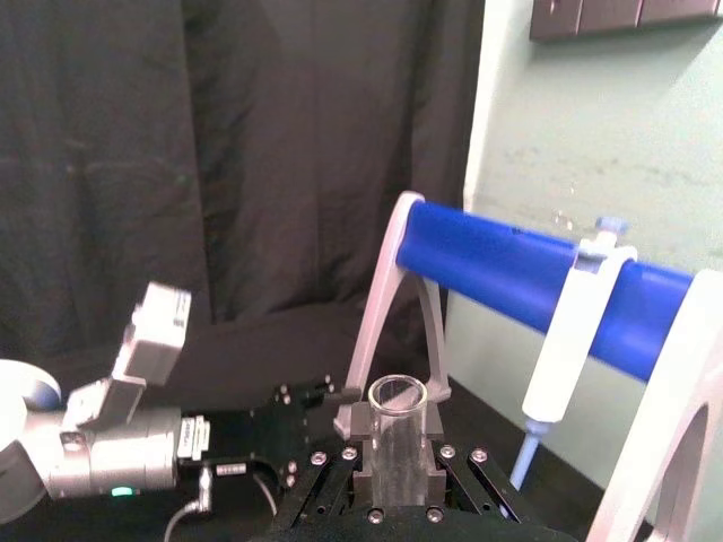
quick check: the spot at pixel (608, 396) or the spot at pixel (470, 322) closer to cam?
the spot at pixel (608, 396)
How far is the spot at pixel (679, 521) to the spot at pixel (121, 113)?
75.5 centimeters
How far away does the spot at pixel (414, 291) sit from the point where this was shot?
95.3 centimeters
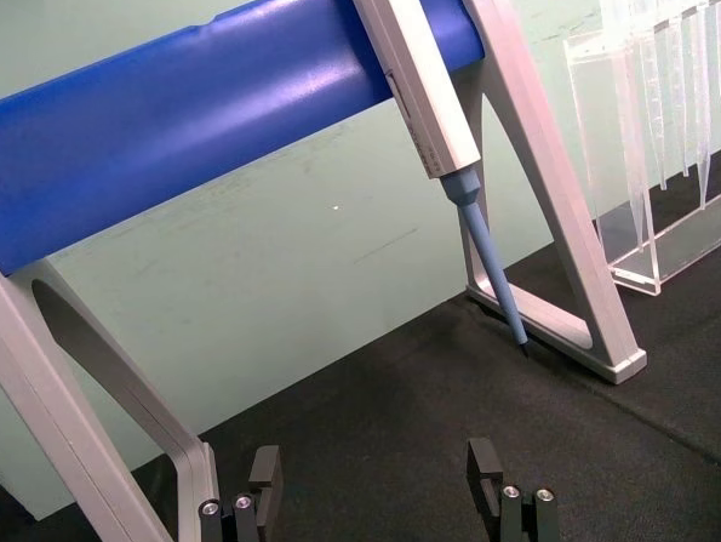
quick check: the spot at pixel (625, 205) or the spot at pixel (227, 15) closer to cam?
the spot at pixel (227, 15)
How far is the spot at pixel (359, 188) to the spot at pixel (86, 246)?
38.0 centimeters
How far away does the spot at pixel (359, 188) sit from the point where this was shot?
71.7 centimeters
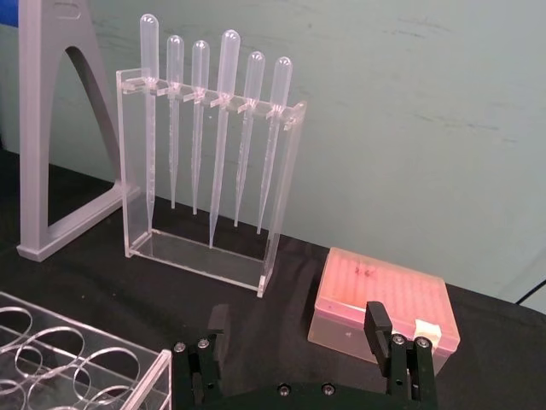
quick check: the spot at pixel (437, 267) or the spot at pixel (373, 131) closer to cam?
the spot at pixel (373, 131)
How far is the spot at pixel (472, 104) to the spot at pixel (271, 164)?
46.8 centimeters
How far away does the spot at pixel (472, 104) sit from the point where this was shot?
58.3 centimeters
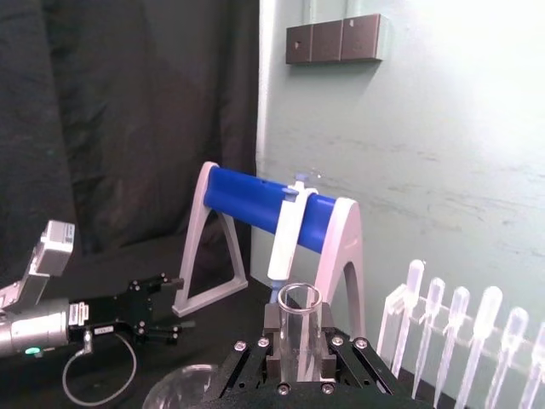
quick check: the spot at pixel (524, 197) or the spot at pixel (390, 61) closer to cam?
the spot at pixel (524, 197)
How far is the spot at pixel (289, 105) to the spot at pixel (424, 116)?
39.1 centimeters
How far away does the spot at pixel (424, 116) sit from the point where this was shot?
70.6 centimeters
